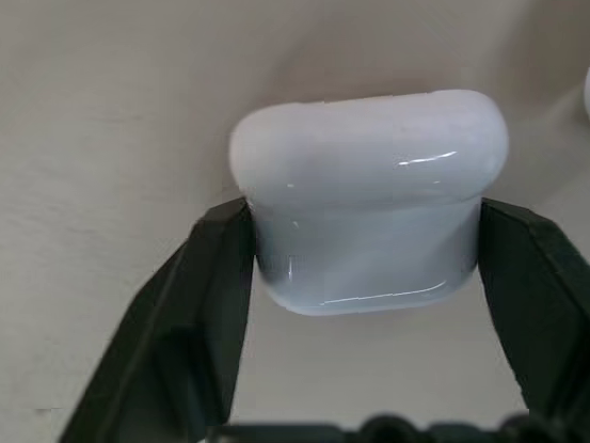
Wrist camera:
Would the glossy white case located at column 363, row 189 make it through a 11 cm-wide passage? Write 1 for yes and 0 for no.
1
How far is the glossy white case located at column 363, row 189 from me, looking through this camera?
0.08 m
